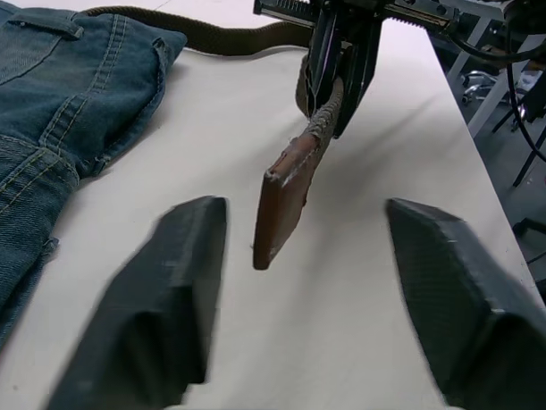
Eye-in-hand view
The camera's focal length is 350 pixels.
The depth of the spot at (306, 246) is 0.212 meters.
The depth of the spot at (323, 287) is 0.193 meters.
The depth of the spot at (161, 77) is 0.294 meters.
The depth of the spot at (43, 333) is 0.157 meters.
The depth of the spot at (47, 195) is 0.192 meters.
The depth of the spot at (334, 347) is 0.170 meters.
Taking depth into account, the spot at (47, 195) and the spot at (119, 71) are 0.138 meters apart.
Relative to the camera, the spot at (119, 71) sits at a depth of 0.284 meters.
